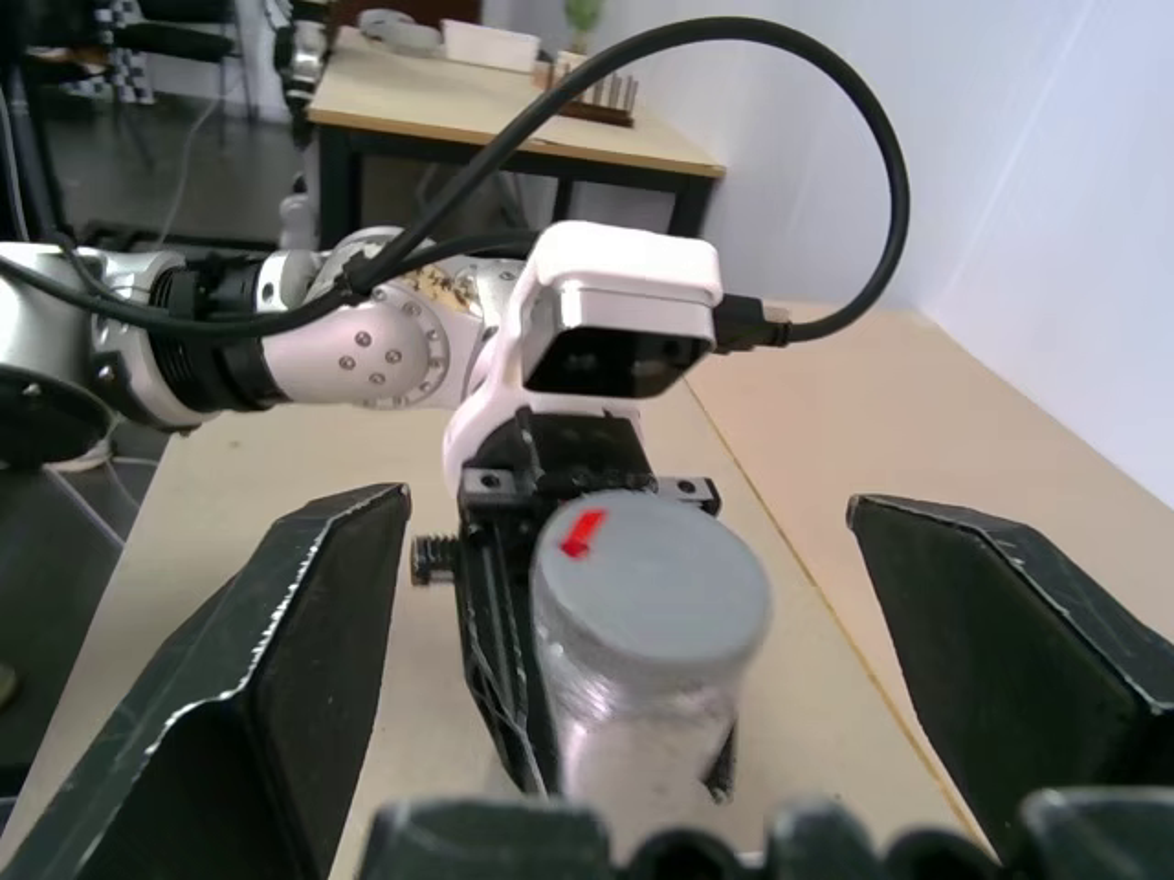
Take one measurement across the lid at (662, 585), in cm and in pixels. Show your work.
Physical size ≈ 4.4 cm
Edges: (532, 582), (769, 589)
Size in pixels = √((769 - 532)² + (589 - 582)²) = 237 px
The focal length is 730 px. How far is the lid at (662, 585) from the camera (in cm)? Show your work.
Distance from the camera = focal length × physical size / size in pixels = 730 × 4.4 / 237 = 13.6 cm
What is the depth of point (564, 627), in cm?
12.7
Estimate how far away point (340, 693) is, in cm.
7.5
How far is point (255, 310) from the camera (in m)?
0.253
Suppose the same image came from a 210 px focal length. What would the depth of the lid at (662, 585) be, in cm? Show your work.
Distance from the camera = focal length × physical size / size in pixels = 210 × 4.4 / 237 = 3.9 cm
